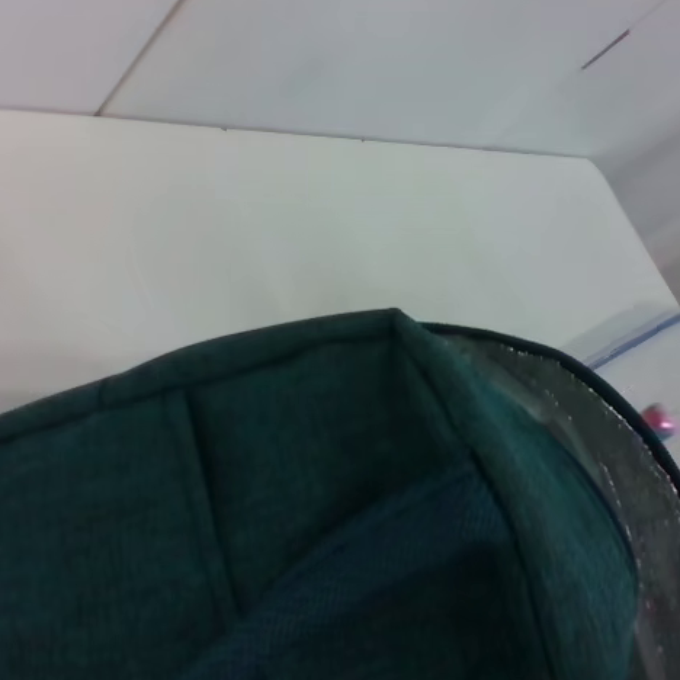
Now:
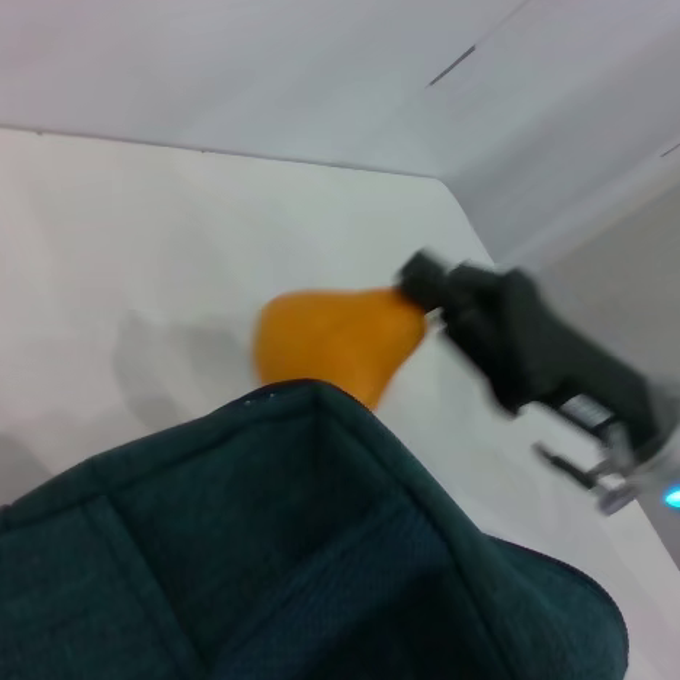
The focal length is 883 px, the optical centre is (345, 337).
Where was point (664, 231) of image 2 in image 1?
out of view
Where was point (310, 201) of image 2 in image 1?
[458, 184]
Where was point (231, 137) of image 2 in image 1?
[387, 126]
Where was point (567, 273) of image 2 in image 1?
out of view
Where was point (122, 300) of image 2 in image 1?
[291, 278]
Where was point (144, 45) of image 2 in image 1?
[317, 48]
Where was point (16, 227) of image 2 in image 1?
[204, 213]
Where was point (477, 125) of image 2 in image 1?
[626, 107]
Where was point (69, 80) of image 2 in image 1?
[250, 82]
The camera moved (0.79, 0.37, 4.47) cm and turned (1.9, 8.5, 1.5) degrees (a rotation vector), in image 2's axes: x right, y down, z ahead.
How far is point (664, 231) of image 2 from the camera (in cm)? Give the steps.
In image 1: out of view, so can't triangulate
Depth ~ 144.3 cm
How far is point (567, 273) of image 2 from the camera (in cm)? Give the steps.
In image 1: out of view, so can't triangulate
Depth ~ 152.5 cm
